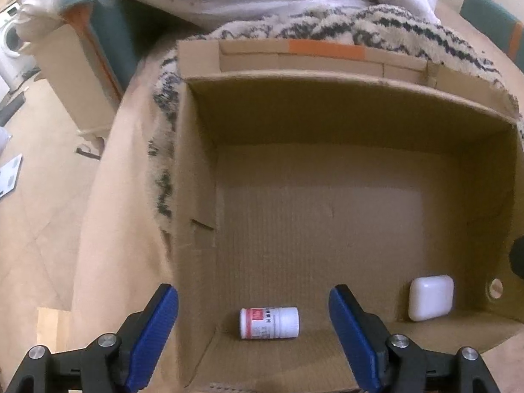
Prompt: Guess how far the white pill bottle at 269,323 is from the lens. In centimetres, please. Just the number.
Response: 19.9

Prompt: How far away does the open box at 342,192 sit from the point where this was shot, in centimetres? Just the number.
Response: 23.7

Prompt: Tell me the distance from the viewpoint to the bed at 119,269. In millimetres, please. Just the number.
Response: 248

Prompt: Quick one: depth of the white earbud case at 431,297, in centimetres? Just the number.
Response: 20.2

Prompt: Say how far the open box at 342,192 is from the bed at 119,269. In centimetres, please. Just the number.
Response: 23.6

